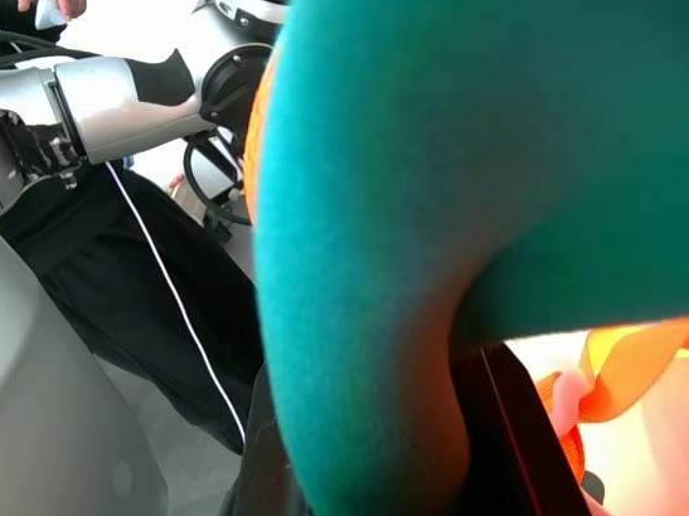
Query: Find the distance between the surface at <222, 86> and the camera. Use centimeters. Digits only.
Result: 29.5
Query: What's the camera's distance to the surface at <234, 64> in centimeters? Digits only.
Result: 29.0
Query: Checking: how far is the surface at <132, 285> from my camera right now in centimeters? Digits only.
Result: 74.5
